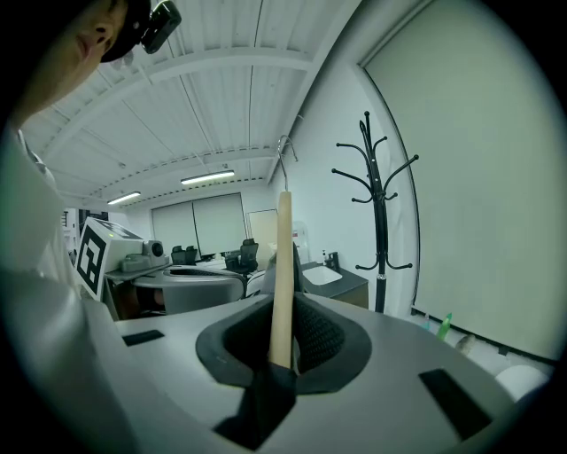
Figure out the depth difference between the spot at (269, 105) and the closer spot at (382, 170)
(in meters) 0.73 m
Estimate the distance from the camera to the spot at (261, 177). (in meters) 4.22 m
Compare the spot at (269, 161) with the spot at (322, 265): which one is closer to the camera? The spot at (322, 265)
